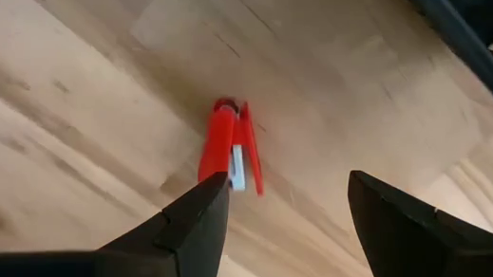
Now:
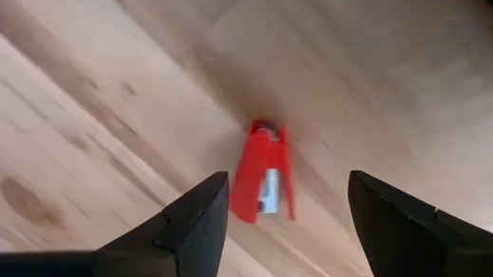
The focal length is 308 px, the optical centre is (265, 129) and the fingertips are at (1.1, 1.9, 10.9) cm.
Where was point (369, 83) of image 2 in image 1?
[297, 66]
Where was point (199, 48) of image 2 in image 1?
[126, 40]
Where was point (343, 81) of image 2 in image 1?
[271, 64]
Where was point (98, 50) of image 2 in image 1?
[22, 50]
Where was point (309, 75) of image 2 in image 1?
[238, 61]
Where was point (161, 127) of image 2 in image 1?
[98, 122]
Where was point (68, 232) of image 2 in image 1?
[16, 236]
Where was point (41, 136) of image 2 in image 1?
out of view
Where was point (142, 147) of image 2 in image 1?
[83, 144]
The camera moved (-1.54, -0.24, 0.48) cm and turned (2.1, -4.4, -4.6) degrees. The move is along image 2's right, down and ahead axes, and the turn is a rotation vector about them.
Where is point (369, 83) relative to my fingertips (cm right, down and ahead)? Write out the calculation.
Same point in image 1: (297, 66)
Lens distortion: small
With the camera's turn undone = (297, 66) rotated by (-2.1, 4.4, 4.6) degrees = (325, 81)
Parallax in x = 325 − 369 = -44 px
Pixels from centre = 325 − 265 = 60 px
Depth = (focal length × move right − pixels from centre × move ahead) ÷ parallax = (308 × (-1.54) − 60 × 0.48) ÷ (-44) = (-474.32 − 28.8) ÷ (-44) = -503.12 ÷ (-44) = 11.4 cm
Right of the camera = (x − centre x) × depth ÷ focal length = (369 − 265) × 11.4 ÷ 308 = 3.8 cm
Down from the camera = (y − centre y) × depth ÷ focal length = (83 − 129) × 11.4 ÷ 308 = -1.7 cm
Offset = (right, down, depth) − fingertips = (3.8, -1.7, 11.4) − (1.1, 1.9, 10.9) = (2.7, -3.6, 0.5) cm
Between the fingers? no
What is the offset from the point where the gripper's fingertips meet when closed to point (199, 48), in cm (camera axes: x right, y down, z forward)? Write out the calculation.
Same point in image 1: (126, 40)
Lens distortion: small
With the camera's turn undone = (126, 40) rotated by (-2.1, 4.4, 4.6) degrees = (162, 45)
Parallax in x = 162 − 199 = -37 px
Pixels from centre = 162 − 265 = -103 px
Depth = (focal length × move right − pixels from centre × move ahead) ÷ parallax = (308 × (-1.54) − (-103) × 0.48) ÷ (-37) = (-474.32 − (-49.44)) ÷ (-37) = -424.88 ÷ (-37) = 11.5 cm
Right of the camera = (x − centre x) × depth ÷ focal length = (199 − 265) × 11.5 ÷ 308 = -2.5 cm
Down from the camera = (y − centre y) × depth ÷ focal length = (48 − 129) × 11.5 ÷ 308 = -3.0 cm
Offset = (right, down, depth) − fingertips = (-2.5, -3.0, 11.5) − (1.1, 1.9, 10.9) = (-3.6, -4.9, 0.6) cm
Between the fingers? no
